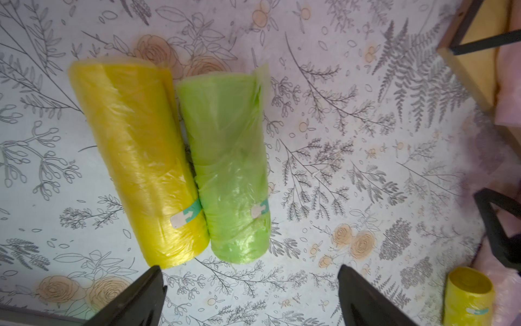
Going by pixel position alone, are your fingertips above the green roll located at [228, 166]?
No.
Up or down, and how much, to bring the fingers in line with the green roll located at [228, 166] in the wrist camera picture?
Should be 0.035 meters up.
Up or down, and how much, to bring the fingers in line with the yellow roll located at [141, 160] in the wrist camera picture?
Should be 0.043 meters up.
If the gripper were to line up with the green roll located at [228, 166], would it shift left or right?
For the green roll located at [228, 166], it's left.
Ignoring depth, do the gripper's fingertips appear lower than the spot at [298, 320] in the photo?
No.
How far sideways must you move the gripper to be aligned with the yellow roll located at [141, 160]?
0.067 meters to the left or so.
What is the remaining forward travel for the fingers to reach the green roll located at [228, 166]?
Looks like 0.047 meters.
